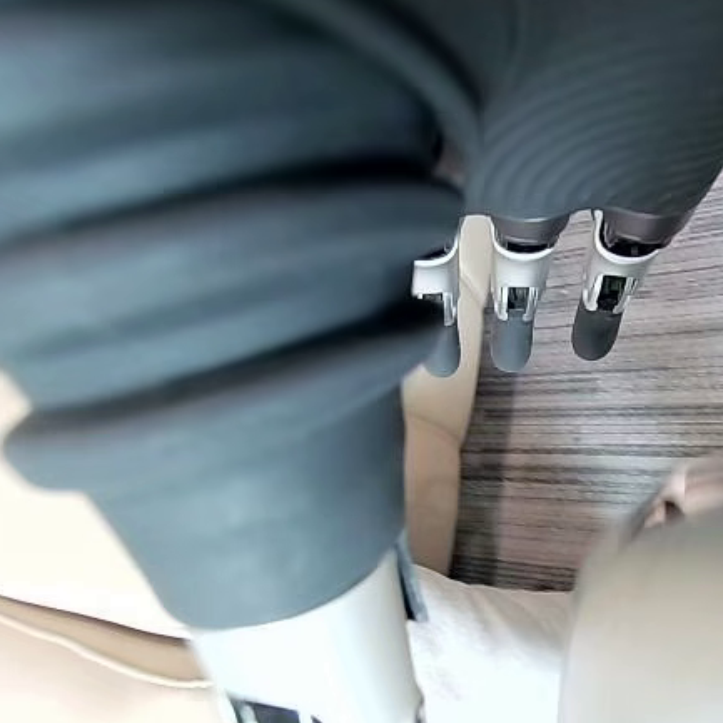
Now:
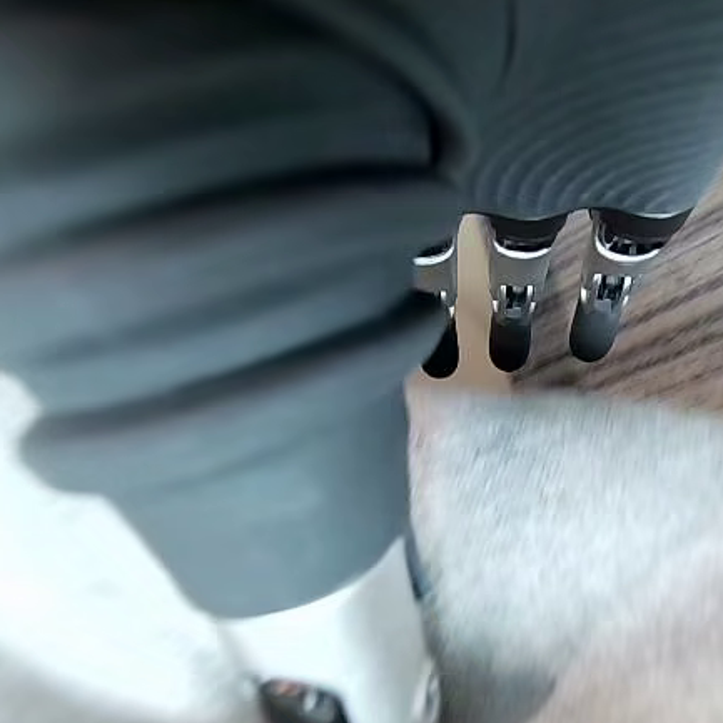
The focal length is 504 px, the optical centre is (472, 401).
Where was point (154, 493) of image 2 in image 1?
on the gripper
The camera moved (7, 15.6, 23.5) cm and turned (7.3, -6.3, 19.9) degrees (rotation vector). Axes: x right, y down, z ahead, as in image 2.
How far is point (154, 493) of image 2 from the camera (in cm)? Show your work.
In image 1: it moves with the camera, so can't triangulate
Estimated depth ≈ 5.3 cm
